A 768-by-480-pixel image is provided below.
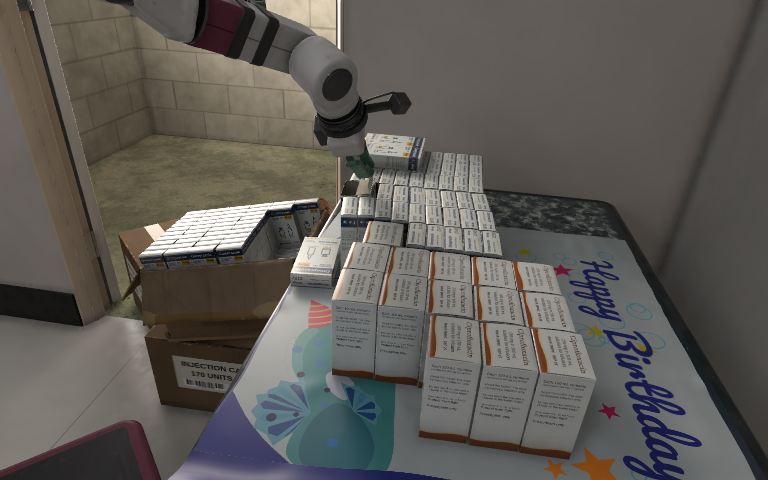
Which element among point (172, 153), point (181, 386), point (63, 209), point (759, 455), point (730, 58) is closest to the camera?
point (759, 455)

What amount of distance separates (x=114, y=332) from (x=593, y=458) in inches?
65.16

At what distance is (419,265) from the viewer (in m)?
0.620

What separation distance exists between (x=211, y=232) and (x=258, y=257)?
0.138 m

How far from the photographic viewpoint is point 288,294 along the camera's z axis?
74.8 cm

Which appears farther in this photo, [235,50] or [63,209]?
[63,209]

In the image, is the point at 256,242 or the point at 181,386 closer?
the point at 256,242

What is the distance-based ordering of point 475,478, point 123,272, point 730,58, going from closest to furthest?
point 475,478 < point 730,58 < point 123,272

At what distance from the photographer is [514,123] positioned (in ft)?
3.823

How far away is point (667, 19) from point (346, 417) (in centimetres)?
102.2

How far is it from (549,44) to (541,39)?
0.82 inches

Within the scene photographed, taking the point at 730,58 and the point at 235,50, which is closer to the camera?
the point at 235,50

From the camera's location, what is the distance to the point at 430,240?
0.669m

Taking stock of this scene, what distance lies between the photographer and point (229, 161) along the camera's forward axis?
3.203m

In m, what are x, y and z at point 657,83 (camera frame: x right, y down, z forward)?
(0.600, -0.343, 1.076)

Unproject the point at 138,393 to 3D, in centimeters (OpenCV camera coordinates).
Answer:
(-73.3, 45.9, 146.6)

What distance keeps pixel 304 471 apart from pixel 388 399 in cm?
12.8

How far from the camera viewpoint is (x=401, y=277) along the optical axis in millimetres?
594

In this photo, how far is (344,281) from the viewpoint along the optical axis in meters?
0.581

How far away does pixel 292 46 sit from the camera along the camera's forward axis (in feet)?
1.981

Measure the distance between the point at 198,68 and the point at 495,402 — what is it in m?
3.435

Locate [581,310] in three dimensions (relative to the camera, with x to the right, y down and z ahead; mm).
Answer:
(300, 107, 745)

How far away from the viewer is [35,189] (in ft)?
4.858
